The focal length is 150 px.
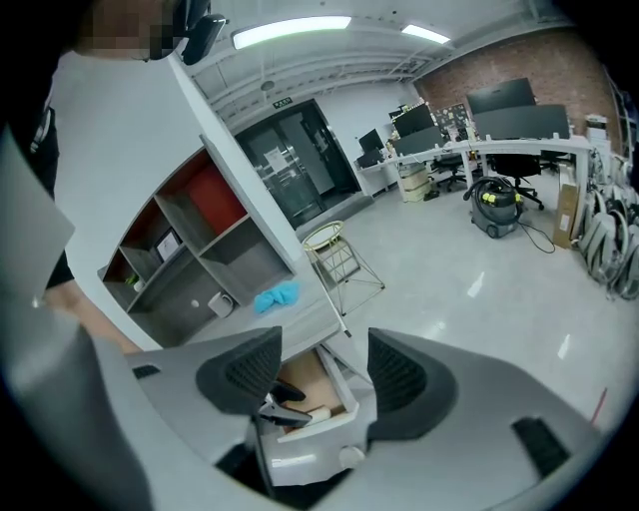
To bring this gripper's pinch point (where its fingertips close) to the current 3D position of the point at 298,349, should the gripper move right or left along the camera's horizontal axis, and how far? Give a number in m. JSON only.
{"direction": "left", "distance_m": 0.045}

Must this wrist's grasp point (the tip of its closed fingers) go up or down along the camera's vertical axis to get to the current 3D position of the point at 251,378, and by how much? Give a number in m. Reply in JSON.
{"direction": "down", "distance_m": 0.021}

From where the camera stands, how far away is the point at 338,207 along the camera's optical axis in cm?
336.0

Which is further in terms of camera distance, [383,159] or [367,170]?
[367,170]

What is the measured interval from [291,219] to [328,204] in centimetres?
98.8

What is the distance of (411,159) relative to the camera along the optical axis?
5.287ft

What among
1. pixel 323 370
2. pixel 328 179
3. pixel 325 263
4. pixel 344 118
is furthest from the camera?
pixel 328 179

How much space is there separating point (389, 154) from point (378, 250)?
167.6 cm

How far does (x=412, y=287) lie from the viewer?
1074 mm

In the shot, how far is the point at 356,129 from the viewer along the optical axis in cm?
273.6

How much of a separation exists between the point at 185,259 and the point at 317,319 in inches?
25.63

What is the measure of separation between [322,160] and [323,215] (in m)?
1.49

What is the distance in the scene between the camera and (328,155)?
3200 mm

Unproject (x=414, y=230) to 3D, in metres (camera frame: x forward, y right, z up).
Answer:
(1.637, 1.102, 0.290)

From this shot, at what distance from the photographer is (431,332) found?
73.8cm

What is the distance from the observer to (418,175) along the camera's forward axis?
1.97 m

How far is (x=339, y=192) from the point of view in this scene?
152.49 inches

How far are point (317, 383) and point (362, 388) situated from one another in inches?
22.44

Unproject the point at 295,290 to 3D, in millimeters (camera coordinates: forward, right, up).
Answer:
(459, -85, -114)

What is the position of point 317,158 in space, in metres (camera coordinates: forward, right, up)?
(3.365, -0.136, 2.369)

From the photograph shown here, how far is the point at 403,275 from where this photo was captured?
1216mm

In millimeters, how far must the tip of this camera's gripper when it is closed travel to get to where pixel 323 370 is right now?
375

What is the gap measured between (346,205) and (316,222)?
0.81m

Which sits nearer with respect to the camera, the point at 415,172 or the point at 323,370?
the point at 323,370

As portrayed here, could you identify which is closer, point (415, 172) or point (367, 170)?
point (415, 172)

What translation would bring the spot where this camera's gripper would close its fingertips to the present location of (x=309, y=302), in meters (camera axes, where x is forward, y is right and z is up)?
(0.296, -0.030, -0.080)

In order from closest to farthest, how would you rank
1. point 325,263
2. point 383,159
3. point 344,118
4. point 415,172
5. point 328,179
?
point 325,263
point 415,172
point 383,159
point 344,118
point 328,179
